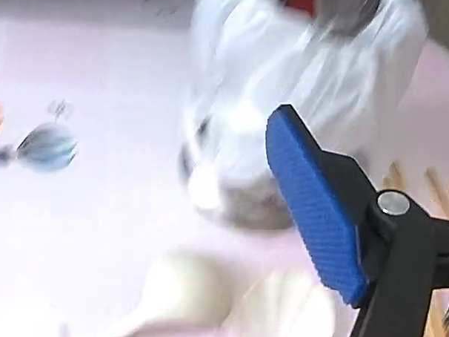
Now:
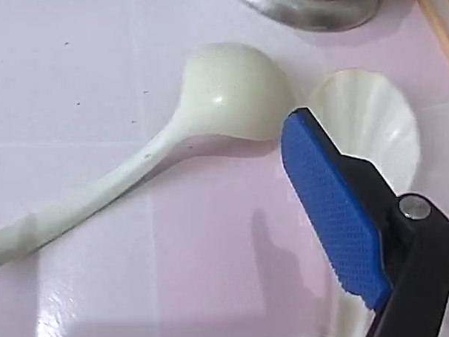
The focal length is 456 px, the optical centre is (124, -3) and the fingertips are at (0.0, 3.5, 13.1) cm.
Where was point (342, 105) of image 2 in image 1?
[272, 296]
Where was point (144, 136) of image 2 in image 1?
[117, 316]
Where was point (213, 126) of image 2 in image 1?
[168, 312]
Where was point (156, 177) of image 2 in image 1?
out of view
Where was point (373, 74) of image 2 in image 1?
[298, 274]
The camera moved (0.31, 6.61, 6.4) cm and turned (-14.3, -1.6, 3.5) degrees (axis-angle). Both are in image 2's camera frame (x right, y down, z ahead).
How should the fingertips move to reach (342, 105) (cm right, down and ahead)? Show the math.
In image 1: (272, 296)
Lens distortion: too large to triangulate
Depth by eye: about 19.7 cm
Right of the camera: about 10.5 cm
Down from the camera: about 5.2 cm
Offset = (right, down, depth) - fingertips = (10.5, 5.2, 19.7) - (0.0, 3.5, 13.1) = (10.5, 1.7, 6.6) cm
If I closed now, would that point be between the fingertips? no
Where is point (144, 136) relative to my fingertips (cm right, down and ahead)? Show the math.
In image 1: (117, 316)
Lens distortion: too large to triangulate
Depth by eye: about 19.8 cm
Right of the camera: about 0.9 cm
Down from the camera: about 6.2 cm
Offset = (right, down, depth) - fingertips = (0.9, 6.2, 19.8) - (0.0, 3.5, 13.1) = (0.9, 2.7, 6.7) cm
If I closed now, would that point be between the fingertips? no
